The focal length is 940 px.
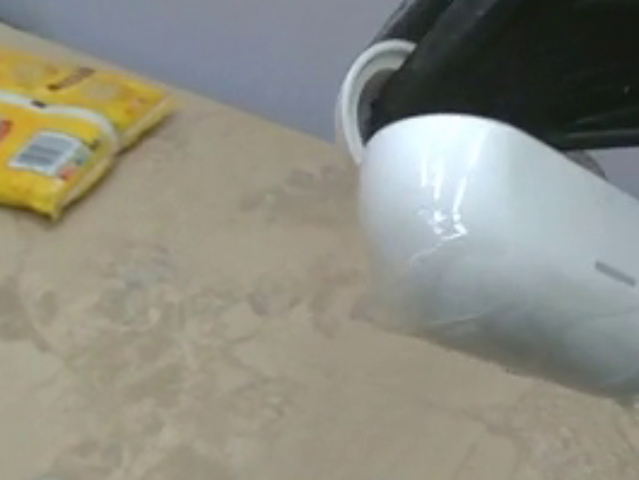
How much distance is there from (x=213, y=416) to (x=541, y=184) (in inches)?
15.23

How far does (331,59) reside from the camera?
75.8cm

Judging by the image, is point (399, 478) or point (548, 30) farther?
point (399, 478)

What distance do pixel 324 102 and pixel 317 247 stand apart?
0.193 meters

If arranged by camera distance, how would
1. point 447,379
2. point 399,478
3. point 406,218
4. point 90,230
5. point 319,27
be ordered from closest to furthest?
point 406,218, point 399,478, point 447,379, point 90,230, point 319,27

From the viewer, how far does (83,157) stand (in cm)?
63.1

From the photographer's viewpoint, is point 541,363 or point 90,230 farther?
point 90,230

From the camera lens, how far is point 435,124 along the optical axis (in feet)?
0.406

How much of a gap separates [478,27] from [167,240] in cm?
48.8

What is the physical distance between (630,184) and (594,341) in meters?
0.602

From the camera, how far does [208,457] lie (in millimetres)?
465

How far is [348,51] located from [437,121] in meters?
0.637

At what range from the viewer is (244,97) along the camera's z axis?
2.662 feet

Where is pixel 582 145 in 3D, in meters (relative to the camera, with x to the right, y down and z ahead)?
(0.042, -0.015, 0.150)

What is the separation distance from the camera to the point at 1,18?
0.898 m

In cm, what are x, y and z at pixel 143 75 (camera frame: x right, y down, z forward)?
(-15.1, -14.0, 85.0)

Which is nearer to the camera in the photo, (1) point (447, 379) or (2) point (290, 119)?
(1) point (447, 379)

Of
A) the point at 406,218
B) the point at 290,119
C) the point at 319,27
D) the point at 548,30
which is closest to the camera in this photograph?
the point at 406,218

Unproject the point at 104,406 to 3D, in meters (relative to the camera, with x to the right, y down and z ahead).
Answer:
(-0.110, 0.086, 0.484)

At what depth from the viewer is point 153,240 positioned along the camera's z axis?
607 millimetres

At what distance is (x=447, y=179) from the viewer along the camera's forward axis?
11.9cm

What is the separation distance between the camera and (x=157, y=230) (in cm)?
61.5
